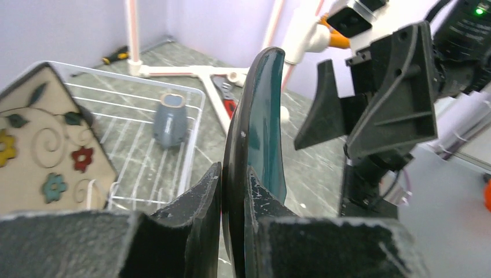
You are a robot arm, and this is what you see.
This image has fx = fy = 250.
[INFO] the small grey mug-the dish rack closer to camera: small grey mug
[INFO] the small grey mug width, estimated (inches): 2.4
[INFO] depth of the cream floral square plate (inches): 11.7
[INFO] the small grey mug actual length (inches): 4.0
